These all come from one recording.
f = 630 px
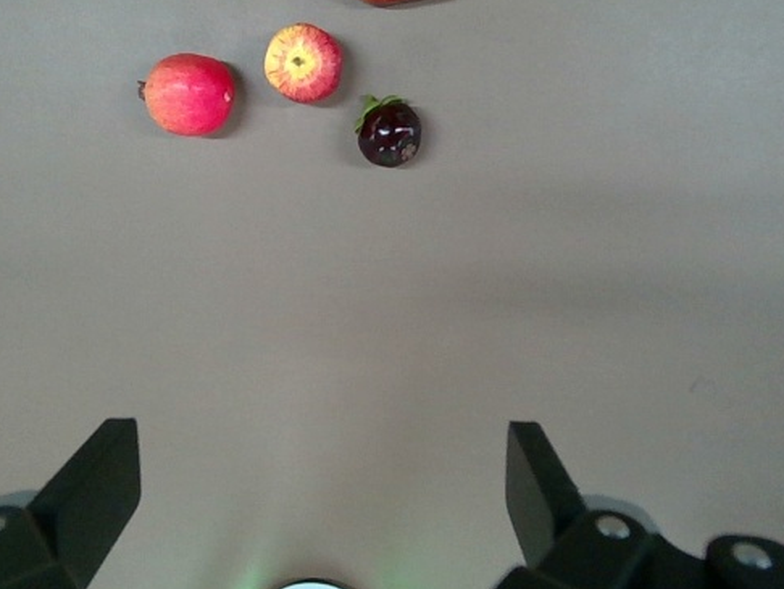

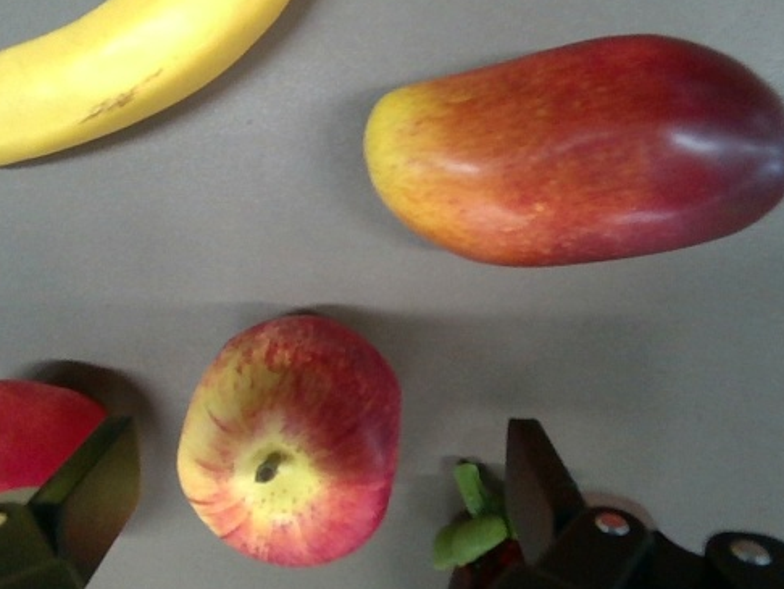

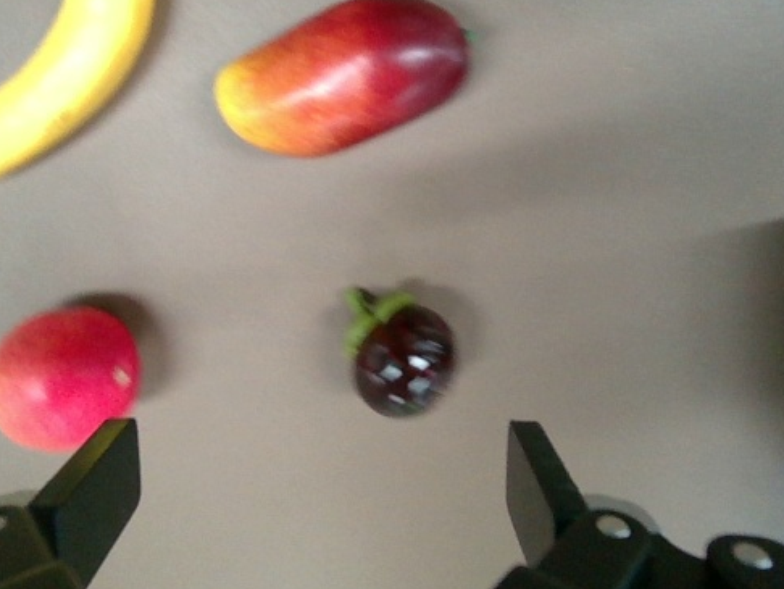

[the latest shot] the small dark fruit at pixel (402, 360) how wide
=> It measures about 56 mm.
